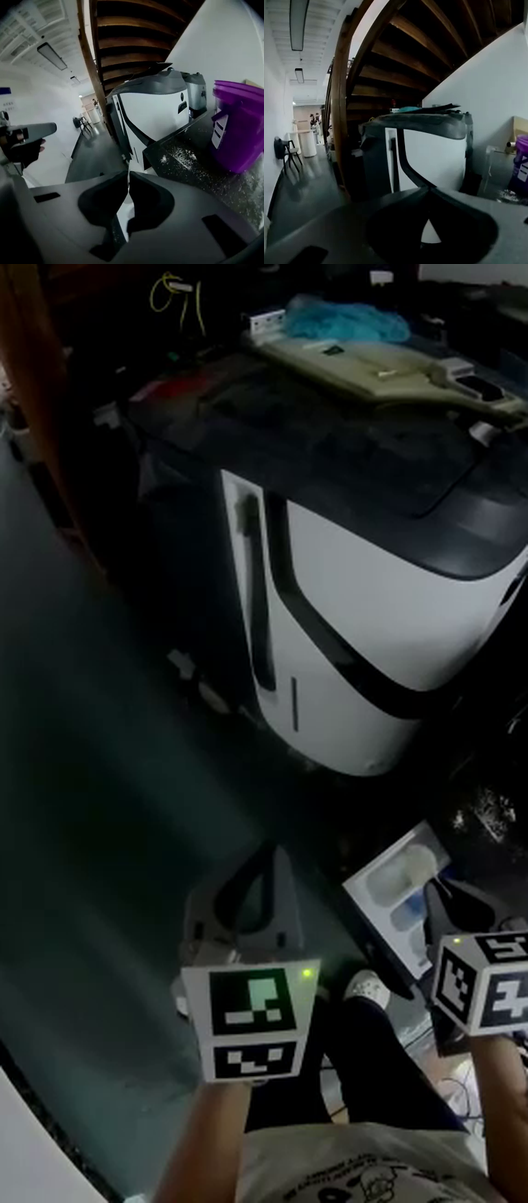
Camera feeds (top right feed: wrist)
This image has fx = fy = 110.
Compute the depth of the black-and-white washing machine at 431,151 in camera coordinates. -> That's 17.7 inches.
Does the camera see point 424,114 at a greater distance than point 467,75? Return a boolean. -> False
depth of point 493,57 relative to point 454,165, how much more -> My estimate is 17.6 inches.
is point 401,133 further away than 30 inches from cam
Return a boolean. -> False
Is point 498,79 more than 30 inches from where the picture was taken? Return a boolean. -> True
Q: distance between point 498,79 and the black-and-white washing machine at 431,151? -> About 57.6 inches apart.
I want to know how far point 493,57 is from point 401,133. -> Close to 64.2 inches.
